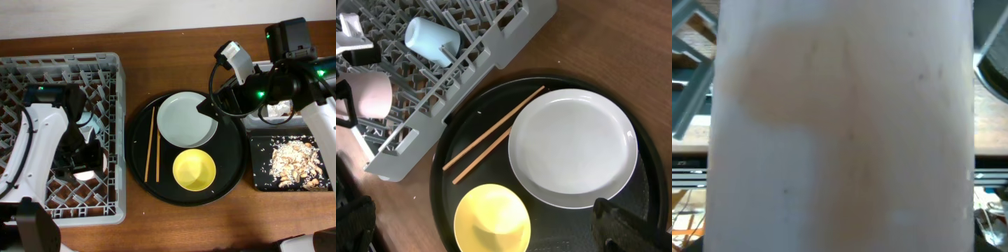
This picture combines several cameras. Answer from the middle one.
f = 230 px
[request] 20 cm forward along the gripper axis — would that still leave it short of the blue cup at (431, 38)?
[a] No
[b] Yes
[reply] [b]
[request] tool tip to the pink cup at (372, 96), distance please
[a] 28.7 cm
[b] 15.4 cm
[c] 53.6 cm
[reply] [a]
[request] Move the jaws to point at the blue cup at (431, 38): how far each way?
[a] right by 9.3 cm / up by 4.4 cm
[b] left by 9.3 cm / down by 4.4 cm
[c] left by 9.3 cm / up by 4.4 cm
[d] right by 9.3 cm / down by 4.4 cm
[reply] [c]
